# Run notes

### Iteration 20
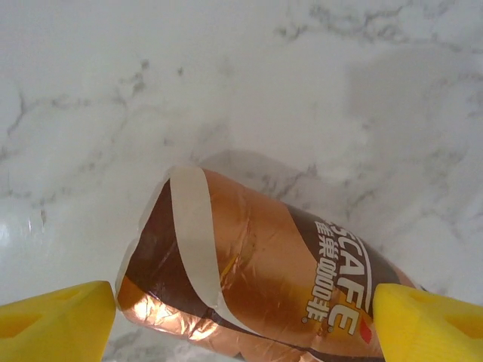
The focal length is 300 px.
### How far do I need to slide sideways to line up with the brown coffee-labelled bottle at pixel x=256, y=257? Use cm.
right 0.4 centimetres


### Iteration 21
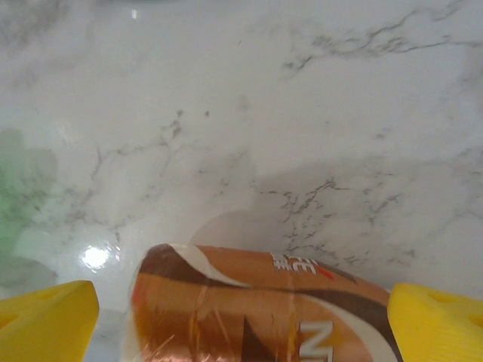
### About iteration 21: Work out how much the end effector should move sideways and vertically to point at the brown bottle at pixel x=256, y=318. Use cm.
right 0.4 centimetres and down 0.9 centimetres

